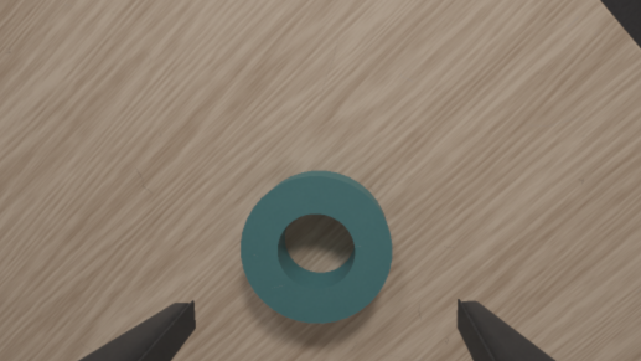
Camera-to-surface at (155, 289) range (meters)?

0.202

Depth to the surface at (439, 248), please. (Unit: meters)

0.188

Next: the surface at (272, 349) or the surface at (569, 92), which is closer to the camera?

surface at (569, 92)

